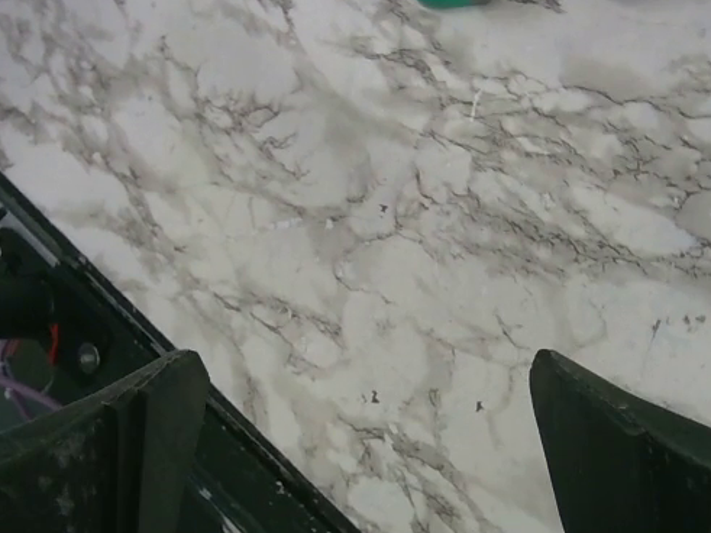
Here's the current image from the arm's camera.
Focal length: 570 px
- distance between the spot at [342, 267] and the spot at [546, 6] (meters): 0.221
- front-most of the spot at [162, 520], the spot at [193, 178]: spot at [162, 520]
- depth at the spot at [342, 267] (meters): 0.427
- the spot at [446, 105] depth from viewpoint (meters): 0.386
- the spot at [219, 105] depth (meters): 0.483
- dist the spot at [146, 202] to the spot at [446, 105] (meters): 0.291
